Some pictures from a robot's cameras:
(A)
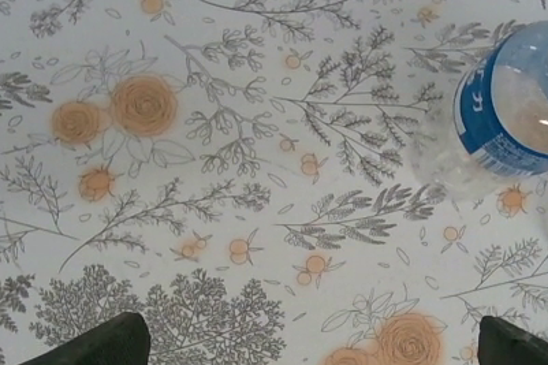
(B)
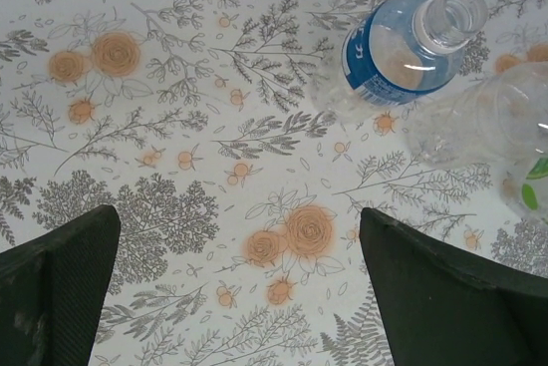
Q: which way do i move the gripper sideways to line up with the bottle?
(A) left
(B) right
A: B
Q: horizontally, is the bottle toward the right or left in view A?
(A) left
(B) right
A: B
